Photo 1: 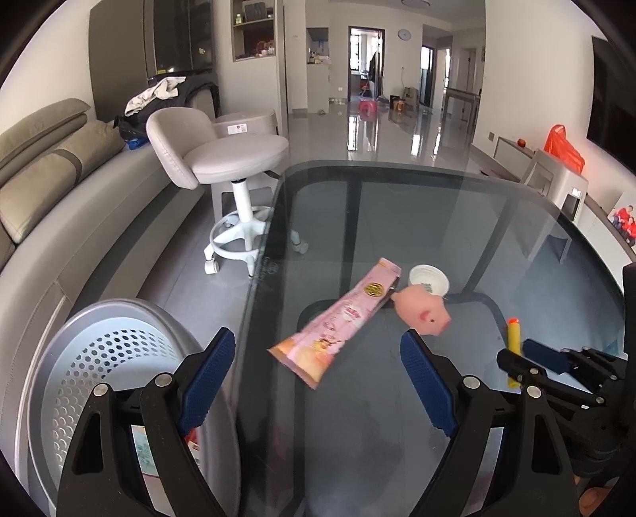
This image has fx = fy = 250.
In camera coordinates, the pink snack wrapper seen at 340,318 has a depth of 17.2 centimeters.
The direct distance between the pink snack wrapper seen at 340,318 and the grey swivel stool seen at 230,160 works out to 52.5 centimeters.
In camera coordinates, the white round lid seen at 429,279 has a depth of 21.6 centimeters.
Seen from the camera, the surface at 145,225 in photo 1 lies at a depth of 60.0 centimeters.
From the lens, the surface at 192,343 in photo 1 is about 14.9 centimeters away.
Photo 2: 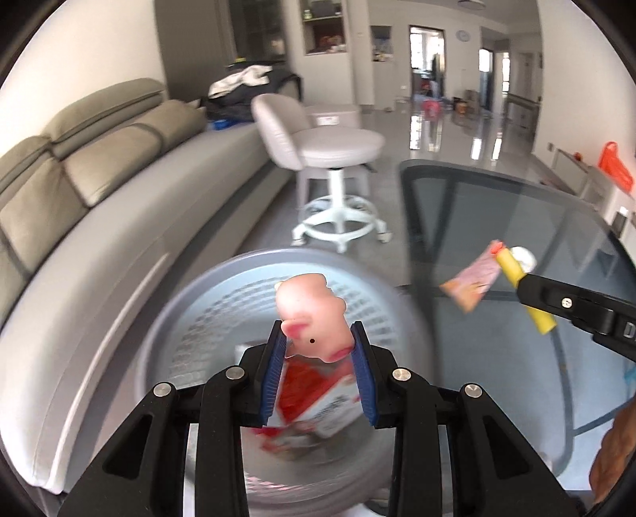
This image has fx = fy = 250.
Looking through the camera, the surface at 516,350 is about 17.3 centimeters away.
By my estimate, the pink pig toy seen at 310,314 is 10.6 centimeters from the camera.
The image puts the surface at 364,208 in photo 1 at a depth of 33.9 centimeters.
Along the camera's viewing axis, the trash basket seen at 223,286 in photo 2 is 26.2 centimeters out.
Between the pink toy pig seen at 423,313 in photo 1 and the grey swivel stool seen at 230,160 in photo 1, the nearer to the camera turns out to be the pink toy pig.
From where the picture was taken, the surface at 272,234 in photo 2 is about 103.0 centimeters away.
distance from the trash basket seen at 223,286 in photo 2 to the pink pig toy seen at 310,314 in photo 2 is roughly 18.9 centimeters
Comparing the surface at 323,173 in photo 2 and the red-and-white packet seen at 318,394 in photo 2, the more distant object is the surface at 323,173 in photo 2.
